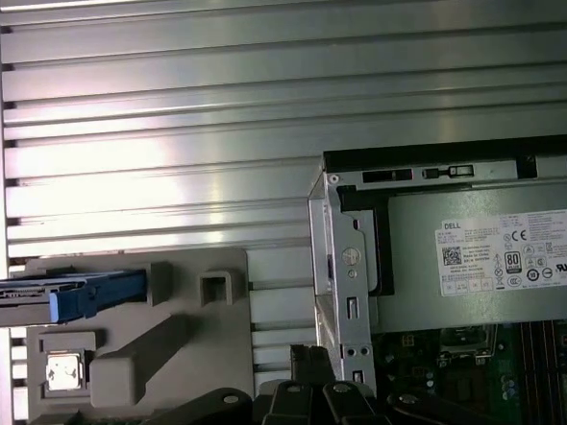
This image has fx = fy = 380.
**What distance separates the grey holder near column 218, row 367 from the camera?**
14.2 in

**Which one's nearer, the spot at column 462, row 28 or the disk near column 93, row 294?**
the disk near column 93, row 294

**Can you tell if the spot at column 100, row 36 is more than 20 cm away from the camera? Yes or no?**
yes

